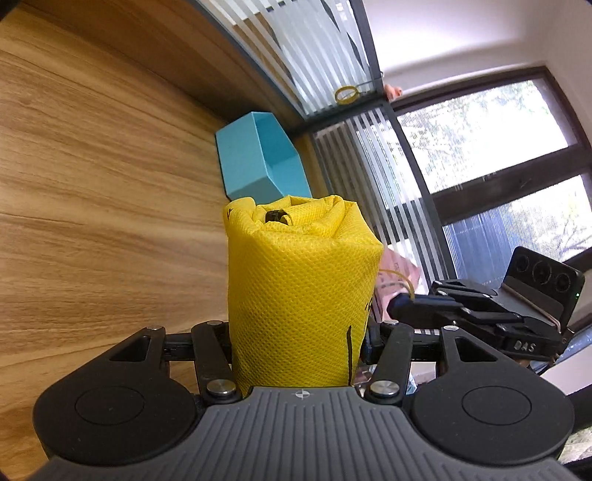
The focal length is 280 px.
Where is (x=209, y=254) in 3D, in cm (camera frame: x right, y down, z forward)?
(-13.2, 1.7, 38.2)

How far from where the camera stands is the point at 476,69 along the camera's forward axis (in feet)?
4.102

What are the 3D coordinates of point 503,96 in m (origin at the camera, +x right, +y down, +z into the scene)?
(1.296, -0.943, 1.244)

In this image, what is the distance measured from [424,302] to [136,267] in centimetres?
27.5

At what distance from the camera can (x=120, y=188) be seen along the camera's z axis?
26.1 cm

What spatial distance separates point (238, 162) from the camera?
0.468 metres

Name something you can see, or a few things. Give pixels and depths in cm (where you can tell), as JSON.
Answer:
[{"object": "yellow shopping bag", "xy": [300, 292], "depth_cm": 8.2}, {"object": "wooden desk", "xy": [93, 192], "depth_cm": 22.3}, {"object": "band", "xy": [407, 285]}]

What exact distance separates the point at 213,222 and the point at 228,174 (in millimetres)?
109

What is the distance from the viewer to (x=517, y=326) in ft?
0.527

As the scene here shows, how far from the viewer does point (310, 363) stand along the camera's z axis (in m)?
0.089

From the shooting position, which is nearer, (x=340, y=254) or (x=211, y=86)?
(x=340, y=254)

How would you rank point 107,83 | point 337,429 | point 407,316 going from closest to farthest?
point 337,429 < point 407,316 < point 107,83

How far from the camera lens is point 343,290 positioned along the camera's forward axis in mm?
87

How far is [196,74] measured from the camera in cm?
40.0

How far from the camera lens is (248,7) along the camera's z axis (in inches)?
11.80

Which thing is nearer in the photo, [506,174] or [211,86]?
[211,86]

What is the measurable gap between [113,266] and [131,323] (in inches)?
2.31

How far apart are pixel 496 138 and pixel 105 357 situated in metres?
1.862
